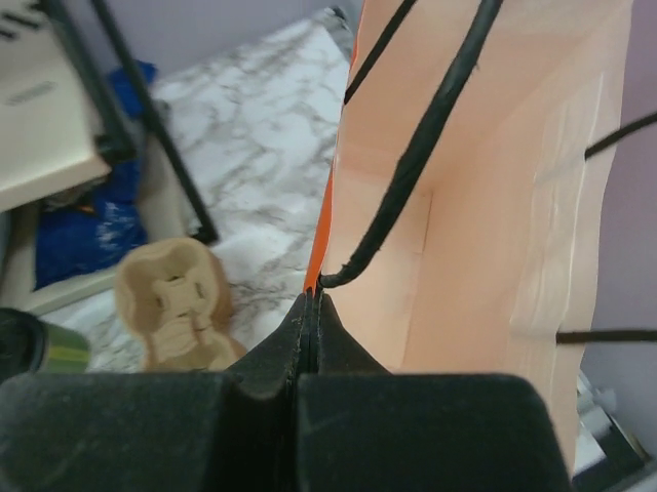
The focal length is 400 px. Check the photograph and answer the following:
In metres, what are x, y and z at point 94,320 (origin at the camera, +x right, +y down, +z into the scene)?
(-0.298, 0.091, 0.503)

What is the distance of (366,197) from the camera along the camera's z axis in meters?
0.340

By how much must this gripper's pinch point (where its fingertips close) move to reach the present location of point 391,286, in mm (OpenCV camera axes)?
(58, 13, 199)

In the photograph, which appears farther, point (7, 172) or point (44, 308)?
point (44, 308)

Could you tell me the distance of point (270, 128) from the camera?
0.578 m

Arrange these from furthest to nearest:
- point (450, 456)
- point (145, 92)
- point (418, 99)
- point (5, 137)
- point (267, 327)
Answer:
1. point (267, 327)
2. point (145, 92)
3. point (5, 137)
4. point (418, 99)
5. point (450, 456)

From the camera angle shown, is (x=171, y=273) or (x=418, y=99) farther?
(x=171, y=273)

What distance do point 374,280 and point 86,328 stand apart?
384 millimetres

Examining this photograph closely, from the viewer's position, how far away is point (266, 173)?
0.555 m

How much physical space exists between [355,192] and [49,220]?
1.308ft

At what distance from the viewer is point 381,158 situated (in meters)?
0.335

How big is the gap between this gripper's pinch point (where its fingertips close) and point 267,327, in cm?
35.4

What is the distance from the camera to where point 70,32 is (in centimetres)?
28.4

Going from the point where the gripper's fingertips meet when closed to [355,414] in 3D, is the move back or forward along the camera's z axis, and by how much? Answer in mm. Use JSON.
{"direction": "back", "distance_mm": 117}

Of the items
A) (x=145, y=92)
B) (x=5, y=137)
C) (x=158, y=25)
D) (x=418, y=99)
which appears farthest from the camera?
(x=158, y=25)

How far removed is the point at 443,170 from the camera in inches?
13.21

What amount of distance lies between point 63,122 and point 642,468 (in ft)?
2.119

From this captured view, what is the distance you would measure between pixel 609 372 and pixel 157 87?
0.710 meters

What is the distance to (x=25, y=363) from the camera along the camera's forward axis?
37.3 cm

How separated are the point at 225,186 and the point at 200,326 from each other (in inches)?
8.59

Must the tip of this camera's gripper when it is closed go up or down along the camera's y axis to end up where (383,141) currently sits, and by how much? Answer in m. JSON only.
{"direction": "up", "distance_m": 0.105}

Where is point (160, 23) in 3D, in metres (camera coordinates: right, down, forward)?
(-0.237, -0.313, 0.553)

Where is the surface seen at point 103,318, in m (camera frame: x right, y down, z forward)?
(-0.287, 0.088, 0.503)

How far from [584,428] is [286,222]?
16.36 inches

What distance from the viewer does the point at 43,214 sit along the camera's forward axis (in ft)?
1.662

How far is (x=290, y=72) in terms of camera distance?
608 millimetres
